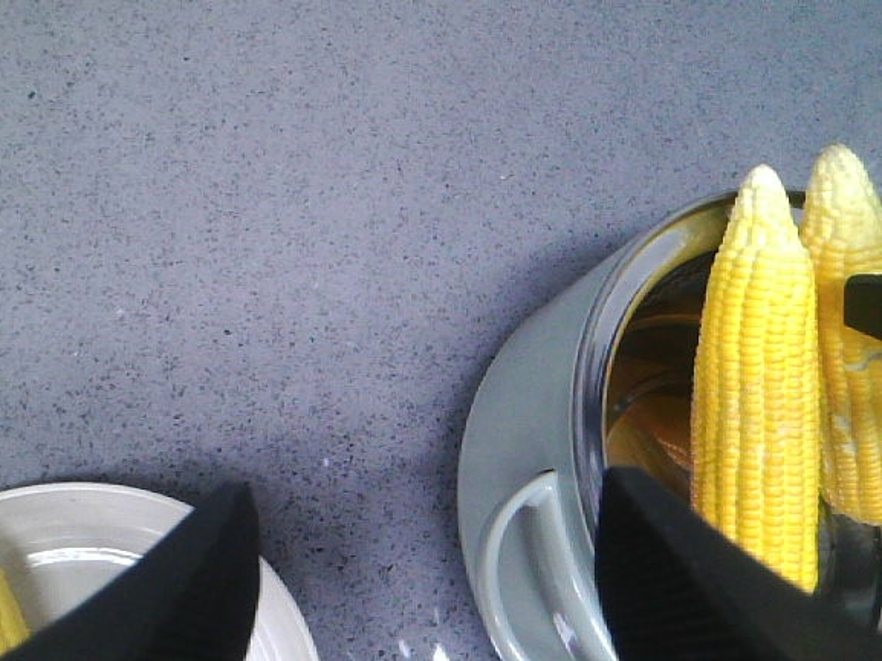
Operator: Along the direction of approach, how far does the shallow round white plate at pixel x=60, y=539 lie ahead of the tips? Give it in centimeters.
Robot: 15.1 cm
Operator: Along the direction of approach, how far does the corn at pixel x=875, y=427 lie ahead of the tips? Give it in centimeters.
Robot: 18.0 cm
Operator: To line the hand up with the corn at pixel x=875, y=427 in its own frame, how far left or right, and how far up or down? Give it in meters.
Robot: Right 0.193 m, down 0.082 m
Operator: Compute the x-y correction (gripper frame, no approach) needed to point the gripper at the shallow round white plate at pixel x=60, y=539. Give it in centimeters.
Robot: Left 14.1 cm, down 11.3 cm
